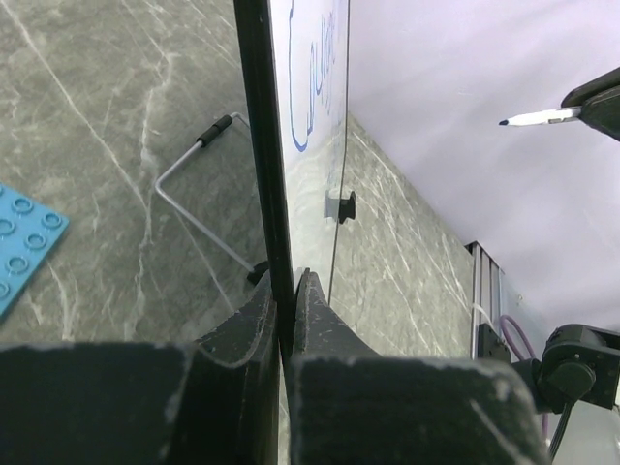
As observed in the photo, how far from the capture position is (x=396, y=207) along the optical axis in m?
0.558

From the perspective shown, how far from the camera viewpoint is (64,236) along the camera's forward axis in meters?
0.236

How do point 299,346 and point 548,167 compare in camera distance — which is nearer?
point 299,346

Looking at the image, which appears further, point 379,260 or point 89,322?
point 379,260

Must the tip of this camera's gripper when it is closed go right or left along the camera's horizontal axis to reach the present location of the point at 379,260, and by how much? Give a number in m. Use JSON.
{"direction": "right", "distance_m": 0.092}

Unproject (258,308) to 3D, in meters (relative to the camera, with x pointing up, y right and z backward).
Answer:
(-0.020, -0.014, -0.104)

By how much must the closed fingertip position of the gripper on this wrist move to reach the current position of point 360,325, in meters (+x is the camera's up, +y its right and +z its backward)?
(-0.074, 0.059, -0.234)

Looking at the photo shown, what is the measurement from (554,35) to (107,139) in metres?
0.557

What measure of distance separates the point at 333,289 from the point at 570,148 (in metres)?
0.451

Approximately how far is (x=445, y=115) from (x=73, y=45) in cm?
49.9

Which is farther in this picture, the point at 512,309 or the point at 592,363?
the point at 512,309

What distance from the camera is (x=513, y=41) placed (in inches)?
20.21

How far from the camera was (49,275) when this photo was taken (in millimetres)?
221

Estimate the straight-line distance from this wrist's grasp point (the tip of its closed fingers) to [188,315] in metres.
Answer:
0.147

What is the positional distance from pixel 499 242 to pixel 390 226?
293 mm

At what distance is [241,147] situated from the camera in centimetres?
38.8

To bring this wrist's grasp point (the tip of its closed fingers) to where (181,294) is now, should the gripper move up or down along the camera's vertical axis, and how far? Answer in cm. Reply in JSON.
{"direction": "down", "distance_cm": 2.5}

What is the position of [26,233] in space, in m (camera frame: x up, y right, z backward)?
(0.001, -0.154, -0.205)

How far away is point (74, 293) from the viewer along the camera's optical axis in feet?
0.740

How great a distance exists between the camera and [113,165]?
0.925ft

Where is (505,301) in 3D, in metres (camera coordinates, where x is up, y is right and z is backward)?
(-0.117, 0.344, -0.660)

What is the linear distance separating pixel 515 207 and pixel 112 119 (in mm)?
616

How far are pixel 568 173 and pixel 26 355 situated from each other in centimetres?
70.8

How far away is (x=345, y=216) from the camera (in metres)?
0.437

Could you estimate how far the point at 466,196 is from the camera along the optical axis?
658mm

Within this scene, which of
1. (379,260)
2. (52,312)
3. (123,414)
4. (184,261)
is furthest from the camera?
(379,260)

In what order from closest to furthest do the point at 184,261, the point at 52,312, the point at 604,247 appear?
the point at 52,312, the point at 184,261, the point at 604,247
